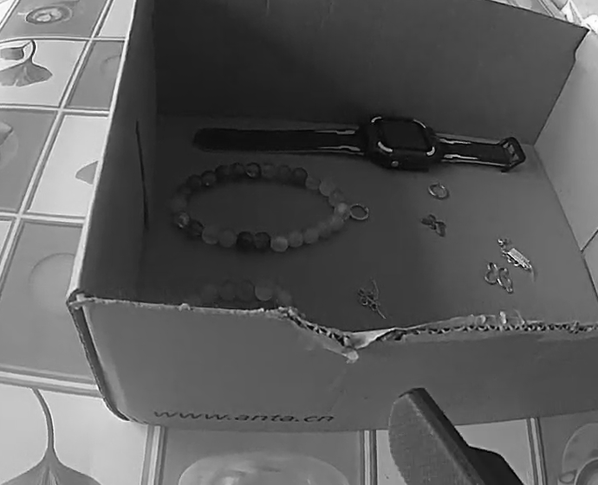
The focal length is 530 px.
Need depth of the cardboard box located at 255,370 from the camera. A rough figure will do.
0.17 m
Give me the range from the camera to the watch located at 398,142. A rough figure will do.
0.33 m
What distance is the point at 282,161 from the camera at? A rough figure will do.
0.32 m
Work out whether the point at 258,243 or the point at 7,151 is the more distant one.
the point at 7,151
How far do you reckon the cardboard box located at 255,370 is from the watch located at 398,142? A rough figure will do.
0.20 m
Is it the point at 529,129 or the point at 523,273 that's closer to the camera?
the point at 523,273
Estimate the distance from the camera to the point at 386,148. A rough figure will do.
0.32 m
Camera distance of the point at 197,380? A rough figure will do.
0.17 m
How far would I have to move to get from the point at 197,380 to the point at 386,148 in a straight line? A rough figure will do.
0.20 m
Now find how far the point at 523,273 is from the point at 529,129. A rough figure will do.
0.13 m
